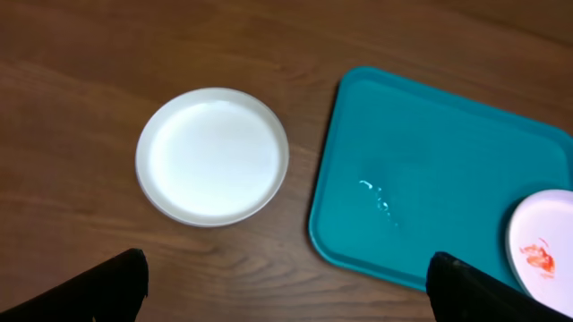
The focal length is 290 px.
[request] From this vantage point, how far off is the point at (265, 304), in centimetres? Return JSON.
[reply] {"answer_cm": 33.6}
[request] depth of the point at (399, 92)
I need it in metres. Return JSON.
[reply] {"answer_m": 0.465}
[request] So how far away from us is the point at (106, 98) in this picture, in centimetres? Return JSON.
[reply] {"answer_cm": 39.1}
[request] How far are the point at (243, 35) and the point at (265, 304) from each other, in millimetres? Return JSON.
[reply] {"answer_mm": 390}
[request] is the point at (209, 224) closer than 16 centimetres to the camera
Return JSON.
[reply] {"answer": false}
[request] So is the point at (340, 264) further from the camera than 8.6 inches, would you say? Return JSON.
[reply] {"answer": true}
